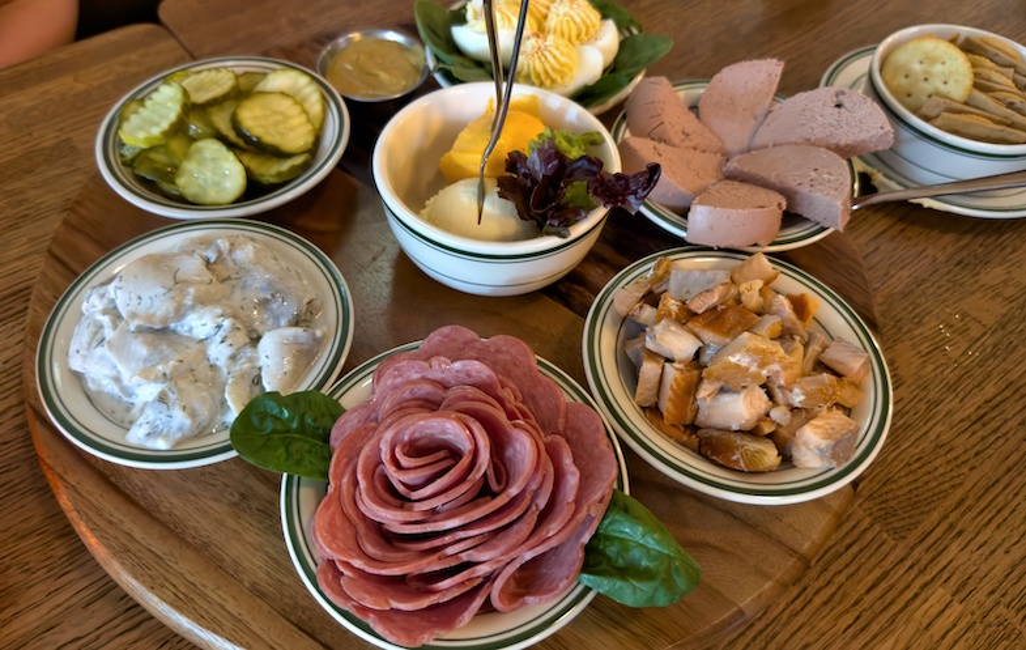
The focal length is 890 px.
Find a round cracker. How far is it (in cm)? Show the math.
Location: (927, 72)
Edges: (880, 73), (971, 69)
Apparent size = sqrt((971 - 880)^2 + (73 - 69)^2) = 91 px
Physical size ≈ 5.1 cm
Depth = focal length * physical size / apparent size = 890 * 5.1 / 91 = 49.9 cm
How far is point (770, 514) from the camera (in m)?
0.374
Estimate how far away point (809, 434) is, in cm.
36.4
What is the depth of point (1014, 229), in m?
0.498
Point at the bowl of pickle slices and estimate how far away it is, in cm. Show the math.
Location: (224, 137)
Edges: (96, 156), (349, 119)
Apparent size = sqrt((349 - 96)^2 + (156 - 119)^2) = 256 px
Physical size ≈ 13.5 cm
Depth = focal length * physical size / apparent size = 890 * 13.5 / 256 = 46.9 cm
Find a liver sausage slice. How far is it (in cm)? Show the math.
Location: (827, 123)
Edges: (763, 122), (889, 123)
Apparent size = sqrt((889 - 763)^2 + (123 - 122)^2) = 126 px
Physical size ≈ 6.6 cm
Depth = focal length * physical size / apparent size = 890 * 6.6 / 126 = 46.6 cm
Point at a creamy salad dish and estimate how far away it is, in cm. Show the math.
Location: (194, 336)
Edges: (81, 381), (311, 289)
Apparent size = sqrt((311 - 81)^2 + (381 - 289)^2) = 248 px
Physical size ≈ 10.9 cm
Depth = focal length * physical size / apparent size = 890 * 10.9 / 248 = 39.1 cm
